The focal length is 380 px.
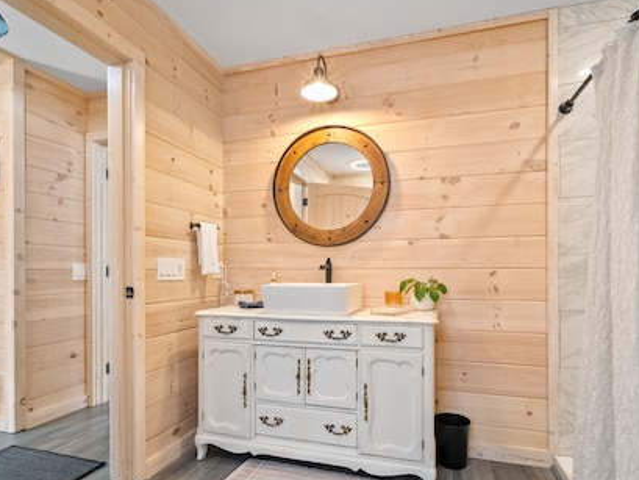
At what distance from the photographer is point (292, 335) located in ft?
6.54

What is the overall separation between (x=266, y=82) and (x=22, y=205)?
187 cm

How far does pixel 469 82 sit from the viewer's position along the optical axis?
2309 millimetres

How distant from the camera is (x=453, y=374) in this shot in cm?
219

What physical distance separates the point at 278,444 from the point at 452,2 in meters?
2.55

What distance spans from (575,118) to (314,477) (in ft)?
7.86

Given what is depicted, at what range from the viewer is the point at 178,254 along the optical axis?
232 cm

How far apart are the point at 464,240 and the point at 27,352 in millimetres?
2997

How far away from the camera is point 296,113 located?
2.65 metres

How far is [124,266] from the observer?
1984mm

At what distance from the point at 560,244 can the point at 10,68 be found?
368 cm

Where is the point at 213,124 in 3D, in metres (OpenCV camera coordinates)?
(-0.72, -0.78, 2.71)

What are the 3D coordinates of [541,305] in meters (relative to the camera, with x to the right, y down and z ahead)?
(1.25, 0.38, 2.08)

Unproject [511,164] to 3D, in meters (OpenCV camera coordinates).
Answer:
(1.11, -0.42, 2.19)

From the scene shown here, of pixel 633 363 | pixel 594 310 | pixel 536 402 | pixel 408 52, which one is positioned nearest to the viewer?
pixel 633 363

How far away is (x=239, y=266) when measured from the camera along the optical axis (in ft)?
8.88

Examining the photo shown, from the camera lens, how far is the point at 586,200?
204 centimetres

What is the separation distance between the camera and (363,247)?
2.43 metres

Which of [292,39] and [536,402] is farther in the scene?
[292,39]

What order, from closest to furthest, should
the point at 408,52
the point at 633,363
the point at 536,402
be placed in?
the point at 633,363
the point at 536,402
the point at 408,52

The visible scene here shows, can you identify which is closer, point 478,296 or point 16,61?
point 478,296

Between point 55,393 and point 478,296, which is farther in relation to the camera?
point 55,393

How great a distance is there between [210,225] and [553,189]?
203cm
